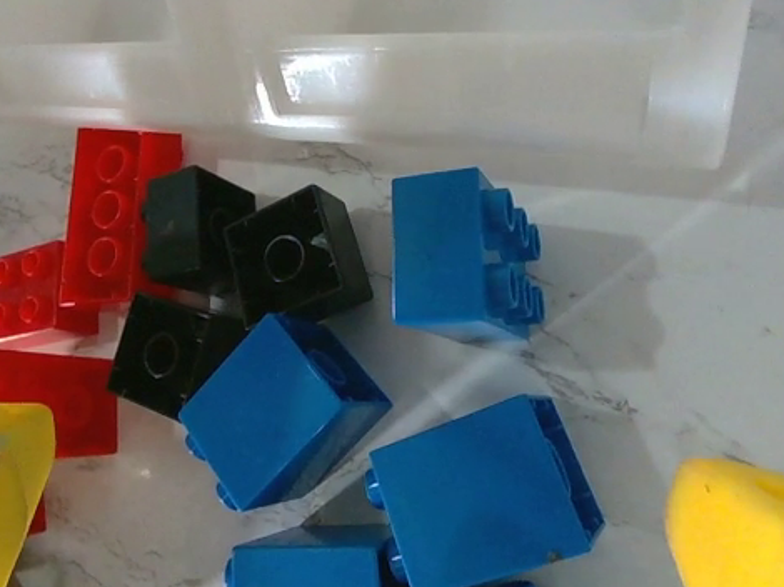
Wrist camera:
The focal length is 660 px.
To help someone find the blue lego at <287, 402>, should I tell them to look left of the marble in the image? yes
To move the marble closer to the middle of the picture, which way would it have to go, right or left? left
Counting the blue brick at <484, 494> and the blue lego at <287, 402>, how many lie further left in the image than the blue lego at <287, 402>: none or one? none
